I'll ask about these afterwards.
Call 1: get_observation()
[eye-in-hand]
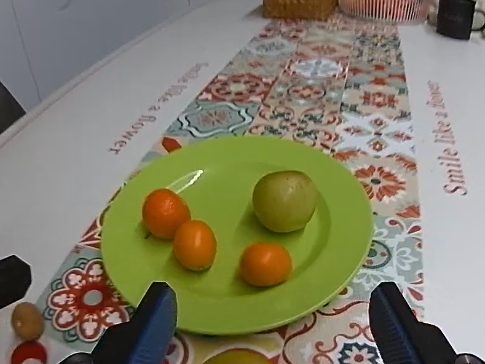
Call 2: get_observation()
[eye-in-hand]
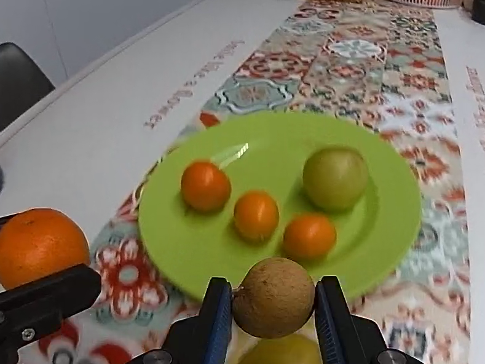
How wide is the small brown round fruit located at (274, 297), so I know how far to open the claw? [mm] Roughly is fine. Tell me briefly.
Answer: Approximately 24 millimeters.
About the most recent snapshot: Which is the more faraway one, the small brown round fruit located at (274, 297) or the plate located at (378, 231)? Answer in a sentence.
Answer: The farther one is the plate.
